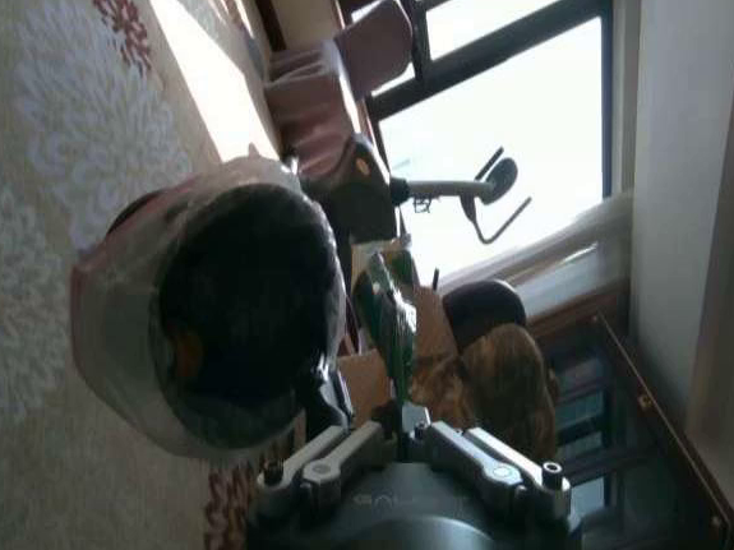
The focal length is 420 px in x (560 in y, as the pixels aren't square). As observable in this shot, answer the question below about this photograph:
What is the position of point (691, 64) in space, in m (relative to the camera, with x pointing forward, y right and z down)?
(2.332, 1.863, -0.908)

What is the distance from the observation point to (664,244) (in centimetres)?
295.5

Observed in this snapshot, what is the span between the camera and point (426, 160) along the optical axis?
3354mm

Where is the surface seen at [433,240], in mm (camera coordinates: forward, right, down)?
(3648, 584, -228)

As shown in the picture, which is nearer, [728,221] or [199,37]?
[199,37]

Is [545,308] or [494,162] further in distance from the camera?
[545,308]

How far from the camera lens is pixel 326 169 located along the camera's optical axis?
2.388 metres

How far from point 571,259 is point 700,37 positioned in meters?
1.680

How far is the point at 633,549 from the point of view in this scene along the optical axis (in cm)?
256.4

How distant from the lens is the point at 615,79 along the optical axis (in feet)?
10.204

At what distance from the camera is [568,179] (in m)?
3.497

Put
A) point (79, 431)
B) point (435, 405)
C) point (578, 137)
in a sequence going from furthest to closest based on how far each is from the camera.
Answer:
1. point (578, 137)
2. point (435, 405)
3. point (79, 431)

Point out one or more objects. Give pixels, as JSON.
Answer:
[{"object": "bin", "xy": [238, 303]}, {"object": "wrapper", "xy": [386, 324]}, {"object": "pale plastic liner", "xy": [111, 303]}]

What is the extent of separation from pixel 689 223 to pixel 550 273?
3.940ft

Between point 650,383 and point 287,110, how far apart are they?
136.72 inches

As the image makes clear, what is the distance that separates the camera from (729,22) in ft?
6.585

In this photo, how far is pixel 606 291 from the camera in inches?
145.76

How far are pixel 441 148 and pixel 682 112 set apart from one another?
5.176 feet
